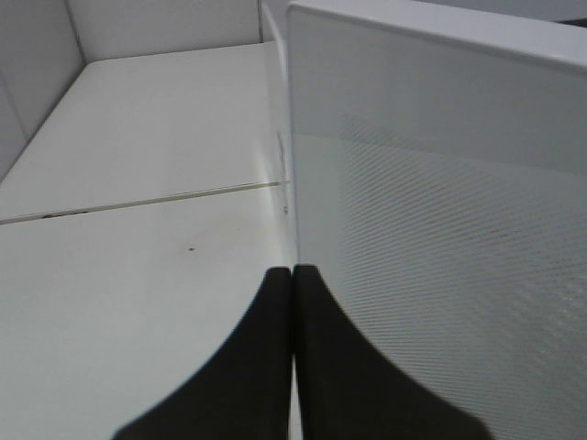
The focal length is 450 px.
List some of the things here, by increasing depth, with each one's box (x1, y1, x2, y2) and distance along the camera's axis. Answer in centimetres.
white panel: [288, 0, 587, 440], 17.8 cm
white panel: [0, 189, 292, 440], 40.5 cm
white panel: [0, 44, 282, 219], 73.5 cm
white panel: [0, 0, 83, 138], 78.9 cm
white panel: [70, 0, 260, 61], 99.8 cm

